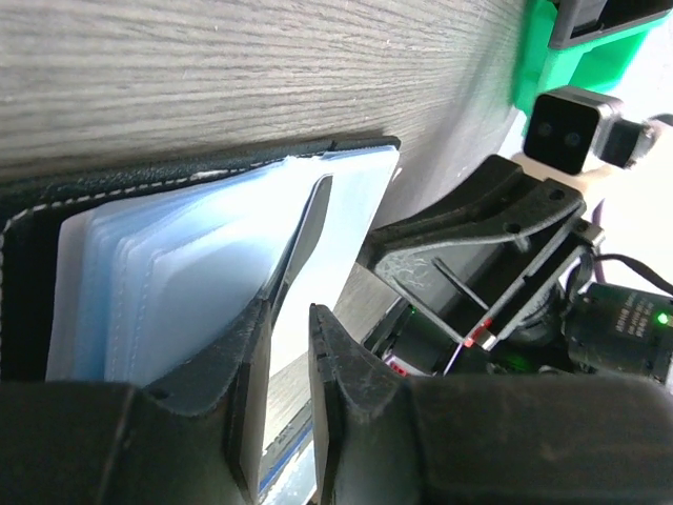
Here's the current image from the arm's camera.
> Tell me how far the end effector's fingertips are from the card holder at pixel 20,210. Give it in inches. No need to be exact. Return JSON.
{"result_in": 4}
